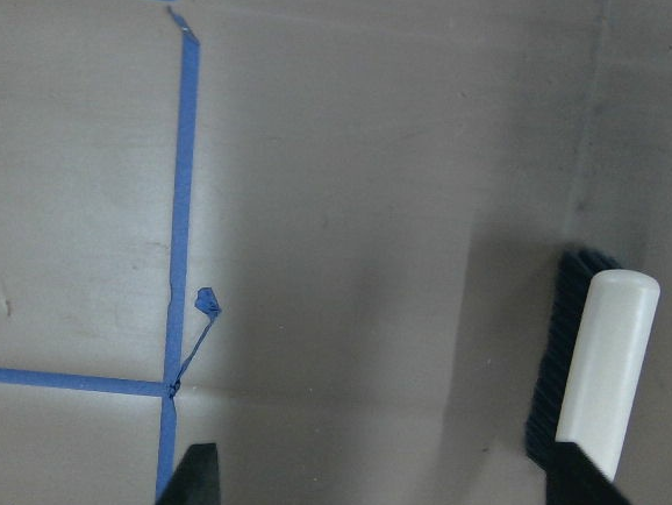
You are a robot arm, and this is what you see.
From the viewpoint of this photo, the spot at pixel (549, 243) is 33.8 cm away.
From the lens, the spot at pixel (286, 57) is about 31.5 cm away.
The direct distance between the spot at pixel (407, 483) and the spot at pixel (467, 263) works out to 15.7 cm.
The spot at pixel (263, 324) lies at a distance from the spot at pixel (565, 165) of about 21.3 cm.
